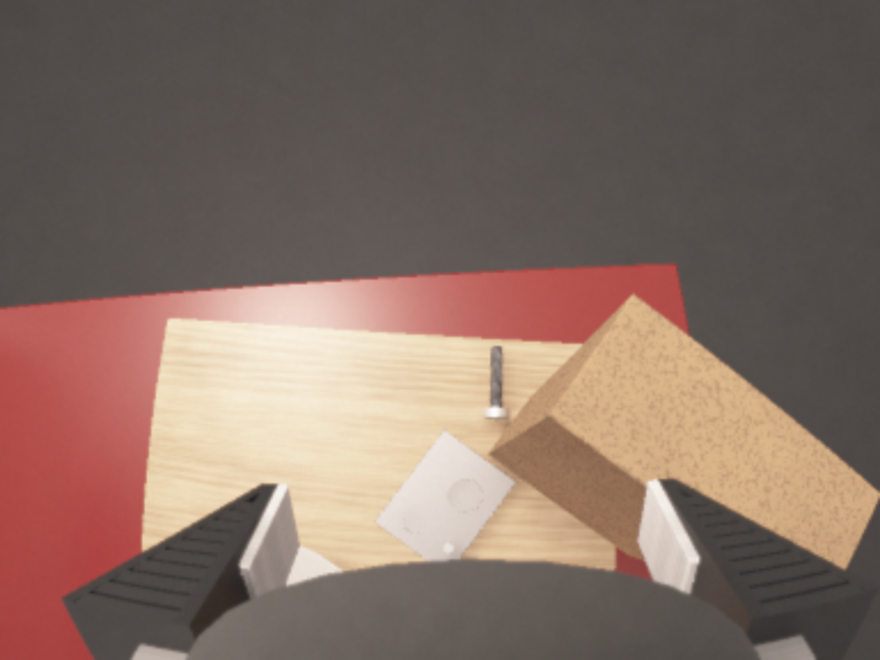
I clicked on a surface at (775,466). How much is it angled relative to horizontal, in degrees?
Around 0°
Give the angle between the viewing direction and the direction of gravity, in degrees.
Around 15°
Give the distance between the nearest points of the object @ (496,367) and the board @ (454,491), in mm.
Around 23 mm
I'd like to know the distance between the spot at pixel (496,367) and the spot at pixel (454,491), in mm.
Around 93 mm
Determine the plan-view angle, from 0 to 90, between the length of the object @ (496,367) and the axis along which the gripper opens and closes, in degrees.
Around 88°
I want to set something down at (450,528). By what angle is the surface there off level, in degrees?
Around 1°
